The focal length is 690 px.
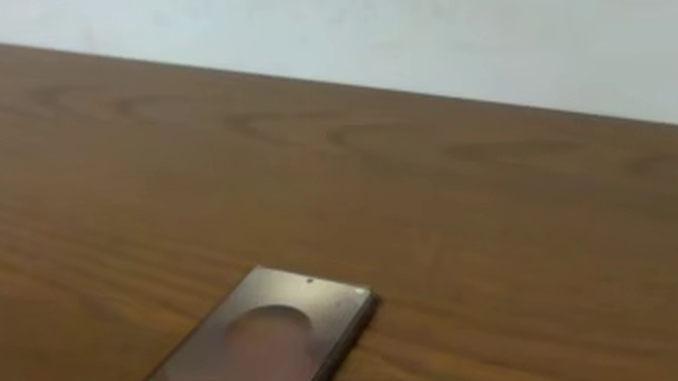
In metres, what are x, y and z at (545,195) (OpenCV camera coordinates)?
(0.144, 0.004, 0.464)

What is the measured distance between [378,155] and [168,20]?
0.943ft

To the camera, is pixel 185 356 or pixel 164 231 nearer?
pixel 185 356

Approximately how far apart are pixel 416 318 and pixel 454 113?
27.0cm

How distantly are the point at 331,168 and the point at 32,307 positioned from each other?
0.701 feet

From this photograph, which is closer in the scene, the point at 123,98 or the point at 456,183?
the point at 456,183

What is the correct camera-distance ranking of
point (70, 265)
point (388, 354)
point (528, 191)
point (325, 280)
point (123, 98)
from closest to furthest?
point (388, 354) < point (325, 280) < point (70, 265) < point (528, 191) < point (123, 98)

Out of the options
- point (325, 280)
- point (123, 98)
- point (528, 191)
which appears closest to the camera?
point (325, 280)

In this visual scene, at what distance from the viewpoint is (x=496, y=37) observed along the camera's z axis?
578 millimetres

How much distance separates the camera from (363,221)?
453 millimetres

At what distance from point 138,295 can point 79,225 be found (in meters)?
0.094

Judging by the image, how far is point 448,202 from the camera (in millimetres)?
467

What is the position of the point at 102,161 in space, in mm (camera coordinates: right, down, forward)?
(-172, -21, 548)

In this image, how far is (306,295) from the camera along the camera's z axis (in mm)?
374

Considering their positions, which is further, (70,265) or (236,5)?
(236,5)

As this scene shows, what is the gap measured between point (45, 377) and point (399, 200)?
0.232 meters

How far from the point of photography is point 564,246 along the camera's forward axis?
1.351 ft

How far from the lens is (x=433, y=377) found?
12.89 inches

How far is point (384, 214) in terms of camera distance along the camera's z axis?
0.459 meters

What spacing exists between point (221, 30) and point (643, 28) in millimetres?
386

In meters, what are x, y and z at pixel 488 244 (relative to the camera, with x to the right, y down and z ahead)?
(0.093, 0.034, 0.421)

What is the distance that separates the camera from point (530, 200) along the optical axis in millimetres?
462

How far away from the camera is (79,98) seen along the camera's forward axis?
0.658m
